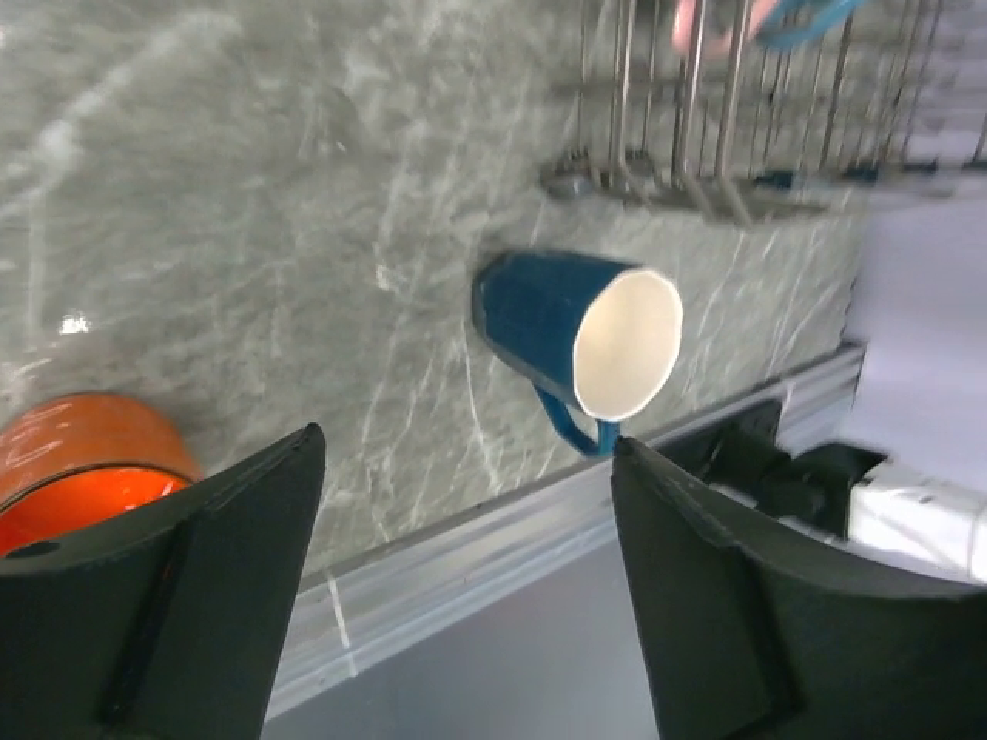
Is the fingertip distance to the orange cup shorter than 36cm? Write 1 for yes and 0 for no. 1
